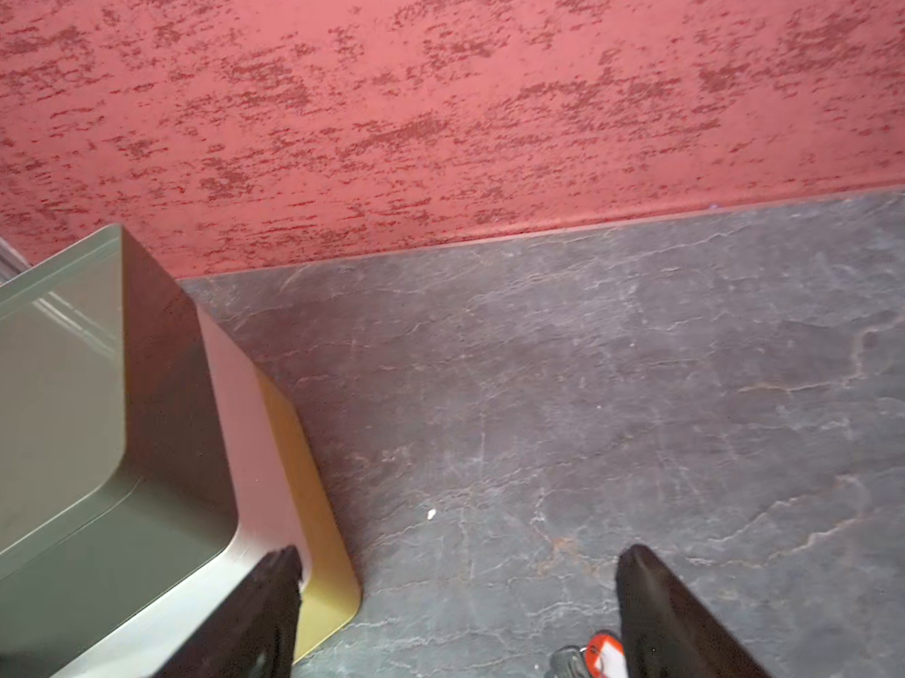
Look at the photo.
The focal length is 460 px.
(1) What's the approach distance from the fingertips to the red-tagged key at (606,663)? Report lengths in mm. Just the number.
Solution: 90
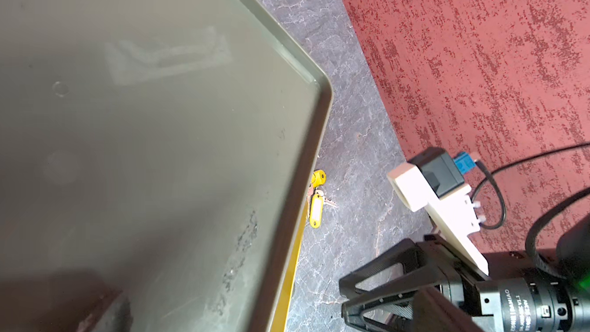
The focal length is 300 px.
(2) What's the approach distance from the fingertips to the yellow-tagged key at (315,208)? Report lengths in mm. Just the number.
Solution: 297
